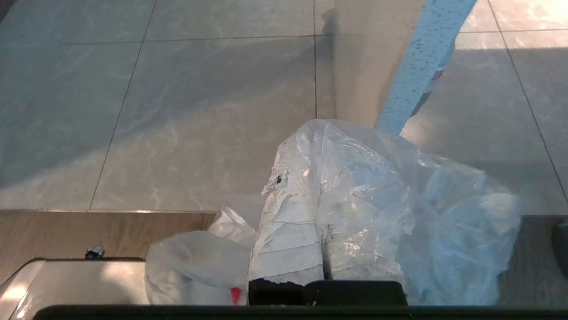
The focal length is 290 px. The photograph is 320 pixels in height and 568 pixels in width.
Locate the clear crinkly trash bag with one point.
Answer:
[443, 214]

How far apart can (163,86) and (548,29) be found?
128.9 cm

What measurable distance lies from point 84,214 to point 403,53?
0.85 meters

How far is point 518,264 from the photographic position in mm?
651

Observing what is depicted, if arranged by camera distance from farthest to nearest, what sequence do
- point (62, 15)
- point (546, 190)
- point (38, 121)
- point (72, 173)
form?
1. point (62, 15)
2. point (38, 121)
3. point (72, 173)
4. point (546, 190)

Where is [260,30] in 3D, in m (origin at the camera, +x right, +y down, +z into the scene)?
(-0.083, -0.463, 1.005)

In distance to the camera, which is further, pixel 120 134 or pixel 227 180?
pixel 120 134

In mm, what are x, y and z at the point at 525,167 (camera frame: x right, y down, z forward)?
(639, 16, 745)

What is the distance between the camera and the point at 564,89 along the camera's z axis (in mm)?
837

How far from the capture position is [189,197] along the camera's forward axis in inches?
30.06

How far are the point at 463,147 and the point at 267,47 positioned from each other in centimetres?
68.0

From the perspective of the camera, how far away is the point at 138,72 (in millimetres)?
958

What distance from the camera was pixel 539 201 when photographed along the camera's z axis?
2.321 feet

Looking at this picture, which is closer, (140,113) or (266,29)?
(140,113)

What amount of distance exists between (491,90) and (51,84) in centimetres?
142.3

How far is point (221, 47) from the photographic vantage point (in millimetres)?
983

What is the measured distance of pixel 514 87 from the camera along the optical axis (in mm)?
847

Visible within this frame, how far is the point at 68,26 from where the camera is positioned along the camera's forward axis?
1076 mm
